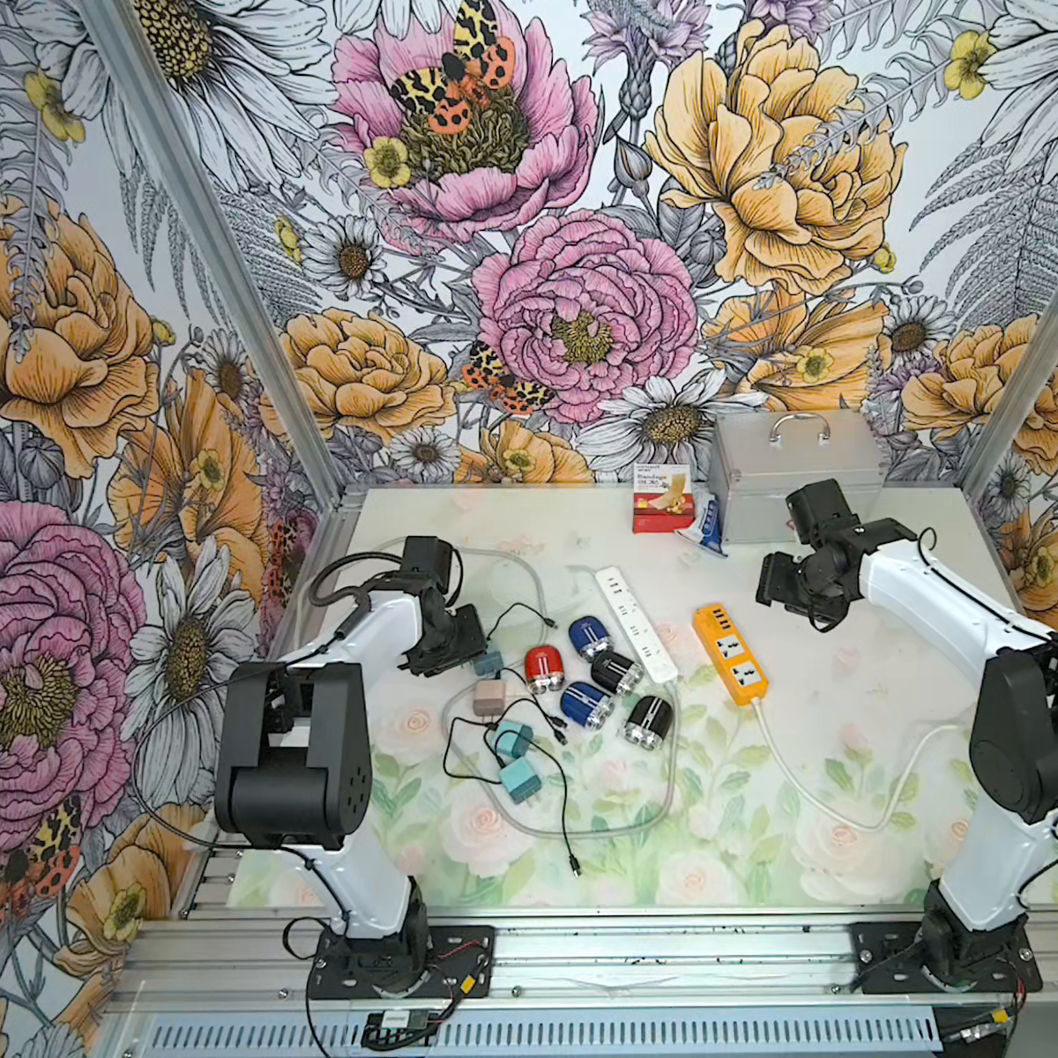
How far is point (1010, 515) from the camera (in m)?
1.165
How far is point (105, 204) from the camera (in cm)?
75.5
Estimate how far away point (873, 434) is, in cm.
119.0
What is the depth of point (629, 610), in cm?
103.7
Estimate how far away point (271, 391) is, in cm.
106.4
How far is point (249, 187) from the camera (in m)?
0.869
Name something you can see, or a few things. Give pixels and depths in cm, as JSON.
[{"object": "aluminium front rail", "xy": [685, 960], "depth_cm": 78.1}, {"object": "white orange-strip cable", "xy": [762, 725], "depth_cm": 93.5}]
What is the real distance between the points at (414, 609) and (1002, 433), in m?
1.023
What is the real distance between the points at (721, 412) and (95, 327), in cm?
84.4
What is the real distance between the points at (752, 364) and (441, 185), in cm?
51.9
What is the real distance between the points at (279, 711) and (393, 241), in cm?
68.1
